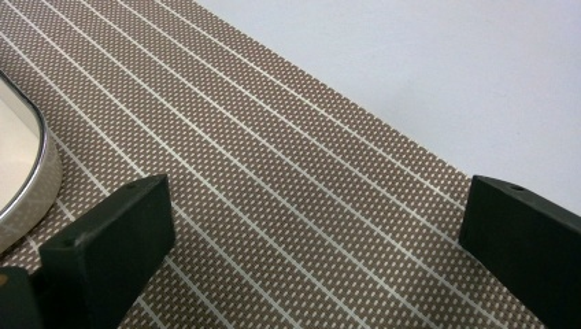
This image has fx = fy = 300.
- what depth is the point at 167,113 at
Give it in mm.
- 119 mm
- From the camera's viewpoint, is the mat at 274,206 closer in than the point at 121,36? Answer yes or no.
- yes
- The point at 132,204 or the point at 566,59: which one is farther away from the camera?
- the point at 566,59
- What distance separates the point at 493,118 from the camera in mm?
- 120 mm
